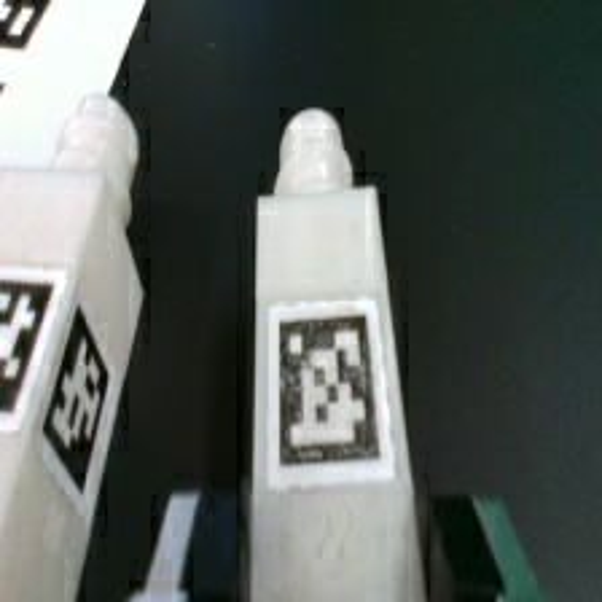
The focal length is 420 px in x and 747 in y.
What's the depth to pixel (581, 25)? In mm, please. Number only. 181
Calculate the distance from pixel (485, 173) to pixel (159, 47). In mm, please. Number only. 138
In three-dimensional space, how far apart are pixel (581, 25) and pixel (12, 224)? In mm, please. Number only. 214
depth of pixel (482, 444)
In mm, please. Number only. 115
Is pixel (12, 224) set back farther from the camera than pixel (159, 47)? No
